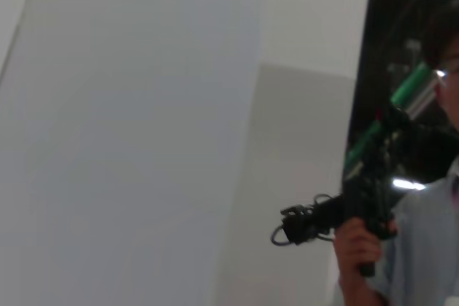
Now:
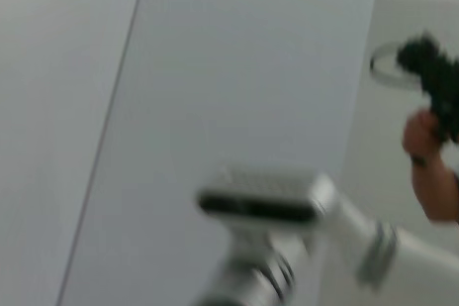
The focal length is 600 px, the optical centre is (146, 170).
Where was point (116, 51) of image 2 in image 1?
out of view
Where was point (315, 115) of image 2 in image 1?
[202, 168]
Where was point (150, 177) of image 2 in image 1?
[21, 228]
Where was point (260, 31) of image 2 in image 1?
[149, 76]
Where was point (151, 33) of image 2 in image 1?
[31, 67]
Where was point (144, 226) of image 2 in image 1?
[11, 285]
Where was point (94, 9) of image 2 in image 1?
out of view
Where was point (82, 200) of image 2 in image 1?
out of view
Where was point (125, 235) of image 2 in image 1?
out of view
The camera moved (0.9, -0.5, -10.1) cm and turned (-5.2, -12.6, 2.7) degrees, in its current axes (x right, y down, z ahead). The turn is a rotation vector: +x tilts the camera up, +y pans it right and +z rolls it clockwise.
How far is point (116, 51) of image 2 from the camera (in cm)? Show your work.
Same point in image 1: out of view, so can't triangulate
Depth by eye ≈ 99.0 cm
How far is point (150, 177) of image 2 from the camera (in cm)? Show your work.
Same point in image 1: (21, 228)
Lens distortion: small
Corrected for the turn = (21, 228) rotated by (5.2, 12.6, -2.7) degrees = (157, 175)
Shift in x = 157 - 150 = 7 px, too small to triangulate
Depth by eye ≈ 96.4 cm
